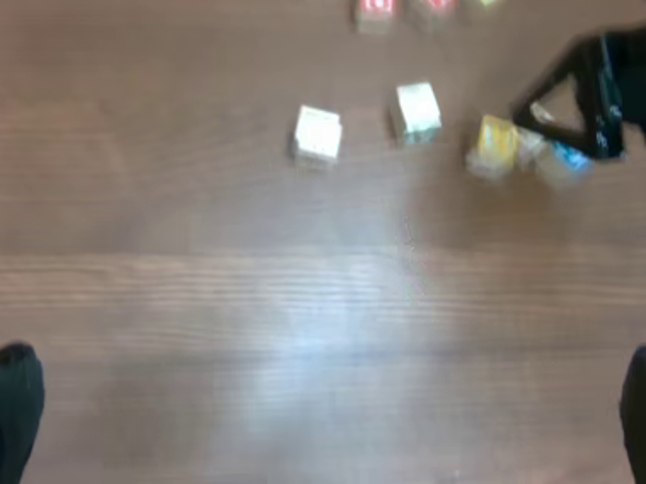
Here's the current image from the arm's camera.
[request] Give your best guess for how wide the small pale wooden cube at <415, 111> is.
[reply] 3.7 cm
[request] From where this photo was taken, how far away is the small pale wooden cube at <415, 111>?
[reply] 42.6 cm
